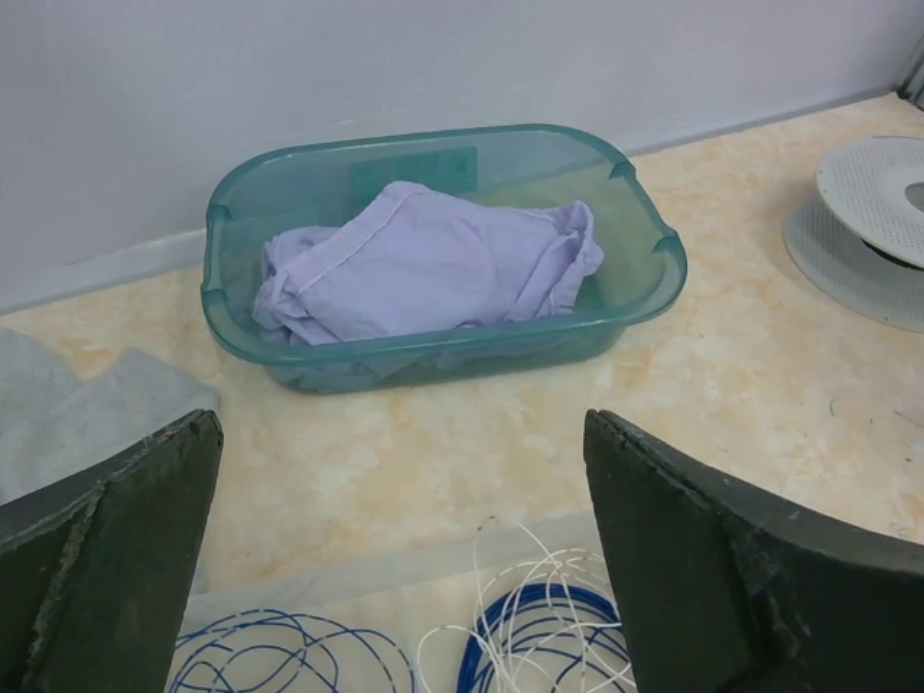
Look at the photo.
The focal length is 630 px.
To slide the grey cloth at pixel (52, 419) toward the centre of the photo, which side of it should you push on, right or left?
Options: right | left
=> left
If a pan meant to centre the grey cloth at pixel (52, 419) went the wrong way, which edge of the view would the grey cloth at pixel (52, 419) drift toward, right or left?
Options: right | left
=> left
